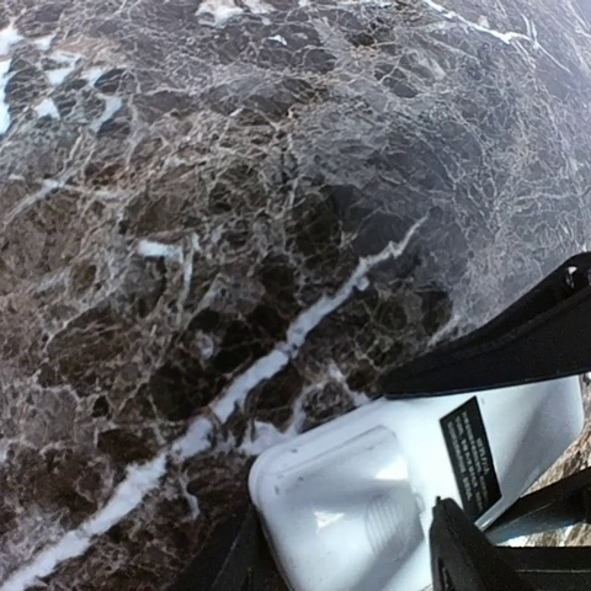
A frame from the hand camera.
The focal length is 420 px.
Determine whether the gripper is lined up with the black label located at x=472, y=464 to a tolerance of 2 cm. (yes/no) no
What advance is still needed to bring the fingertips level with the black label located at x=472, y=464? 0.8 in
